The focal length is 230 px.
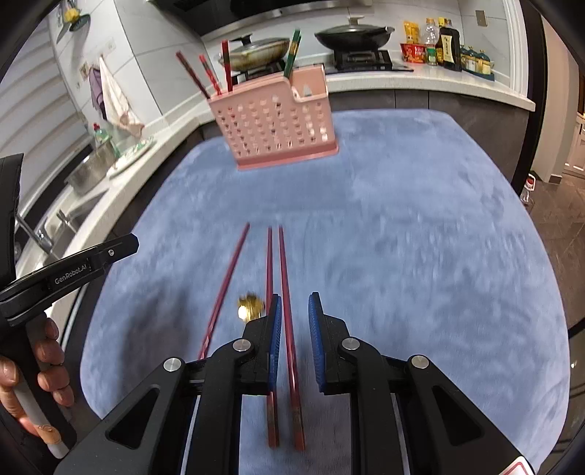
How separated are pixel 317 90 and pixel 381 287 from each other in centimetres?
31.2

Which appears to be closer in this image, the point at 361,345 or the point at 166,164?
the point at 361,345

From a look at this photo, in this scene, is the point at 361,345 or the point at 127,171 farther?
the point at 127,171

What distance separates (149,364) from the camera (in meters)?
0.199

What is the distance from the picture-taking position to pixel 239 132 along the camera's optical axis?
0.331 metres

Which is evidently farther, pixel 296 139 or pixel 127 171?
pixel 127 171

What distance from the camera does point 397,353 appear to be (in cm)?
15.6

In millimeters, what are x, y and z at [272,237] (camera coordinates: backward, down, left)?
(-268, -9, 26)

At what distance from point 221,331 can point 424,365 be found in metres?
0.196

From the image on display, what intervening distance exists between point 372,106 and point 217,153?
0.491m

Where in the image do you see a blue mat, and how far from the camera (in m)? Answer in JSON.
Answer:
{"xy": [421, 234], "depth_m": 0.218}

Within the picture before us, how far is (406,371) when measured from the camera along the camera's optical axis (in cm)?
6.0

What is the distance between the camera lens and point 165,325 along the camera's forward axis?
228mm

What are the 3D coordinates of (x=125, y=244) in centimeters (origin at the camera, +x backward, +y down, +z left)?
(-15.6, -0.1, 14.5)

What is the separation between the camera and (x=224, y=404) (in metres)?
0.047

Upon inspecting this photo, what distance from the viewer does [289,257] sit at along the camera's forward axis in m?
0.245

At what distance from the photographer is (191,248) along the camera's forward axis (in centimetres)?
29.4

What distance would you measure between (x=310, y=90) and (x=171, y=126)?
637 mm

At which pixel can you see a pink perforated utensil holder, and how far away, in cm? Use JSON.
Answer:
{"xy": [276, 122], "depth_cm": 30.7}
